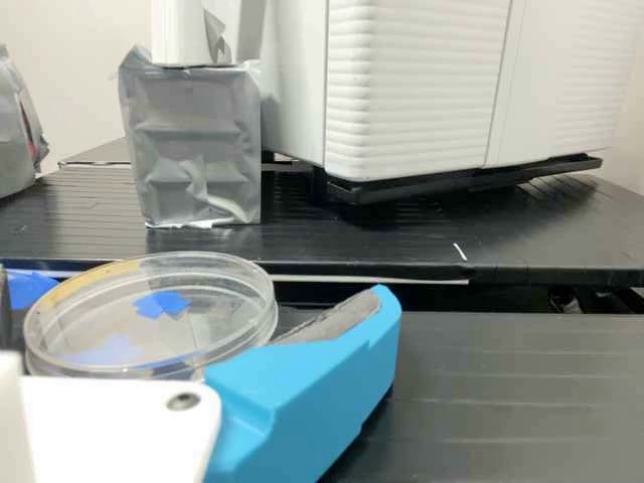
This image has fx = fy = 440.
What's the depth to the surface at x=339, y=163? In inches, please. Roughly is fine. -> 12 in, roughly.
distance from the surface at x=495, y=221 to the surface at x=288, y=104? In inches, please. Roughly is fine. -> It's about 7 in.
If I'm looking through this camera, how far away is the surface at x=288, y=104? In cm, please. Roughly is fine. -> The camera is 36 cm from the surface at x=288, y=104.
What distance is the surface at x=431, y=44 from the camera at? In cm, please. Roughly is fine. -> The depth is 29 cm.
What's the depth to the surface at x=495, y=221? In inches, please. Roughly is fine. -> 14 in from the camera.
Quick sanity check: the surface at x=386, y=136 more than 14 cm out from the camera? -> Yes
